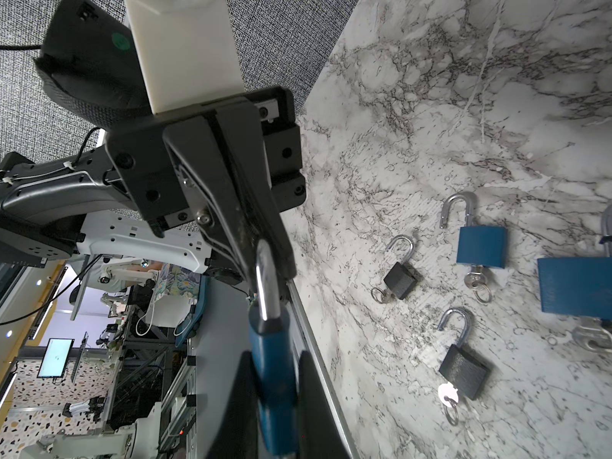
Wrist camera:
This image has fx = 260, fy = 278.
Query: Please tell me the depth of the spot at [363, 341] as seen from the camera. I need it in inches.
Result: 13.4 inches
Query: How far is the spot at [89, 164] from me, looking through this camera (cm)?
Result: 25.1 centimetres
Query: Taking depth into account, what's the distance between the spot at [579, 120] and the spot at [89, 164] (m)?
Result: 0.457 metres
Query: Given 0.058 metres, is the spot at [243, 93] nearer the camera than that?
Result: No
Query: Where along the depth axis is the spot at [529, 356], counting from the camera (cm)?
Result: 22.2 centimetres
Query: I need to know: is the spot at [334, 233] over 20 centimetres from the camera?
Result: Yes
